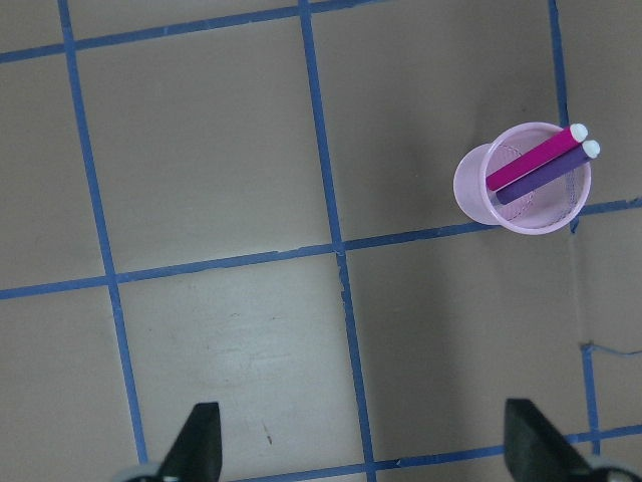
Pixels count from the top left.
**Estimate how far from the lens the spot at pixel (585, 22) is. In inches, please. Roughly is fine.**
About 18 inches.

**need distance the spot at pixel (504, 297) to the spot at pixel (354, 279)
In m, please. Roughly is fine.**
About 0.16 meters.

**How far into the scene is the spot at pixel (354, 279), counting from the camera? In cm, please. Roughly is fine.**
About 48 centimeters.

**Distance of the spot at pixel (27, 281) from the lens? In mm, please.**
About 487 millimeters.

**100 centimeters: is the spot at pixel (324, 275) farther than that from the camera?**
Nope.

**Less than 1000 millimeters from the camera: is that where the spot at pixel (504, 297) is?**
Yep.

